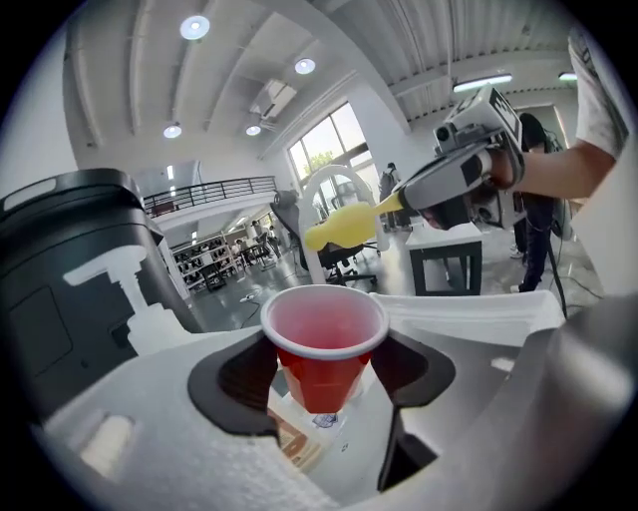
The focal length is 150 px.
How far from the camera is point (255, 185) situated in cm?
544.5

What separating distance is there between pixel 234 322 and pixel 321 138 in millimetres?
5624

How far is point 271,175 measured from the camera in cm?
585.9

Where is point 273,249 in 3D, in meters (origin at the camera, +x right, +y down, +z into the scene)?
(-1.445, -0.039, 4.437)

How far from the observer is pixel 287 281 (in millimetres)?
2390

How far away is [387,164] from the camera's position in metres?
3.519

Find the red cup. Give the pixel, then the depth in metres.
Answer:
(324, 339), 0.108 metres

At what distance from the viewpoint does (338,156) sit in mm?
4415

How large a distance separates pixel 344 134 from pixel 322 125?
37.33 inches

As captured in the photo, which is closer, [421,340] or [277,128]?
[421,340]

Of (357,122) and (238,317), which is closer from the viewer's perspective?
(238,317)

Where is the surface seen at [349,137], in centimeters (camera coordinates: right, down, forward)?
(85.8, -347.6, 395.7)

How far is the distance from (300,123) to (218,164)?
3.234 meters

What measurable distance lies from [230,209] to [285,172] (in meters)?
2.532

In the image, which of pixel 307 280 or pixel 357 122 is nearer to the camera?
pixel 307 280

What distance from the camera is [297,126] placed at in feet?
14.458

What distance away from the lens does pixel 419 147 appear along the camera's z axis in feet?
9.527

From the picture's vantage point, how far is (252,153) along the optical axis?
5201 millimetres
